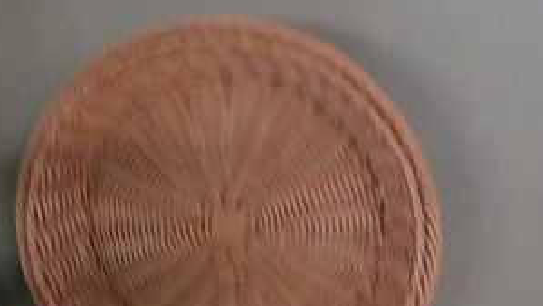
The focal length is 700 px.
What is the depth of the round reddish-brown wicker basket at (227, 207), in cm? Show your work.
True size: about 28.6 cm
Edge pixels: (19, 224), (438, 224)
Apparent size = 438 - 19 = 419 px
Depth = focal length * true size / apparent size = 700 * 28.6 / 419 = 47.8 cm
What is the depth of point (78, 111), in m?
0.47
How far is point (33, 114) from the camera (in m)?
0.53
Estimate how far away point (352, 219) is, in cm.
50.4
